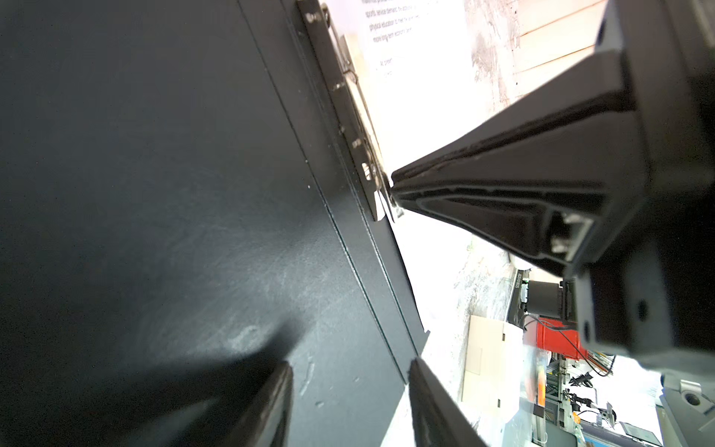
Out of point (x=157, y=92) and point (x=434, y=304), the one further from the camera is point (x=434, y=304).
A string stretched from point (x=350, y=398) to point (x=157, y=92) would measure 13.9 centimeters.
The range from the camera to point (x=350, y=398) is 12.7 centimeters.
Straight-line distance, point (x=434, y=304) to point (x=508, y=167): 14.5 centimeters.
